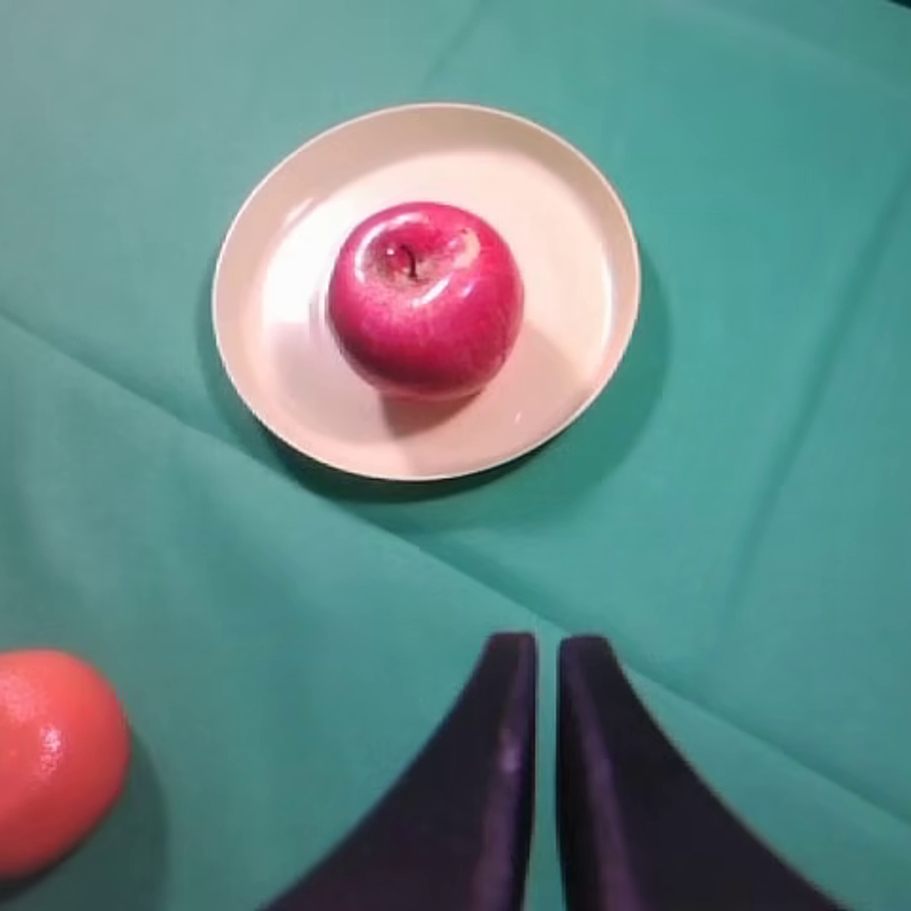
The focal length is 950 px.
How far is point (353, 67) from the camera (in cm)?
47.6
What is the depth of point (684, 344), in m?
0.417
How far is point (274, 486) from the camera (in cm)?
40.1
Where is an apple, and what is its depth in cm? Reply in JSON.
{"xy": [424, 295], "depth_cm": 34.7}
